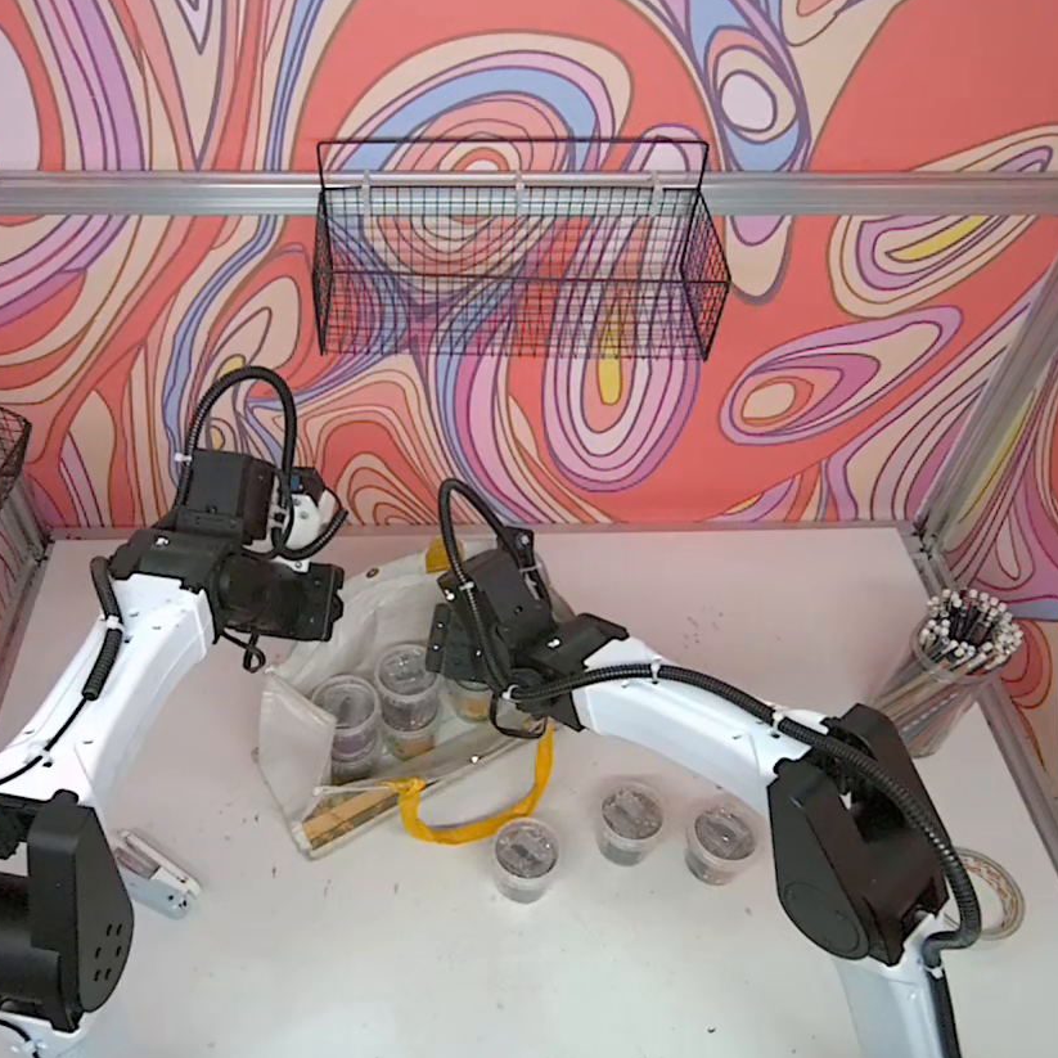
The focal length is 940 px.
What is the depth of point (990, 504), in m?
1.153
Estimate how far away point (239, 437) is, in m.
1.152
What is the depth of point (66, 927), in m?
0.472
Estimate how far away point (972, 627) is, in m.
0.912
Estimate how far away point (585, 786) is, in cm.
99.2
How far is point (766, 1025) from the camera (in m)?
0.838
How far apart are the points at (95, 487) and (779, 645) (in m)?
0.872
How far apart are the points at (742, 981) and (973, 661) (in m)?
0.368
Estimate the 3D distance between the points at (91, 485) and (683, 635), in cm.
76.2
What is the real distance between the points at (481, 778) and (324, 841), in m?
0.174
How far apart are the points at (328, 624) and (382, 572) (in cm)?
13.7
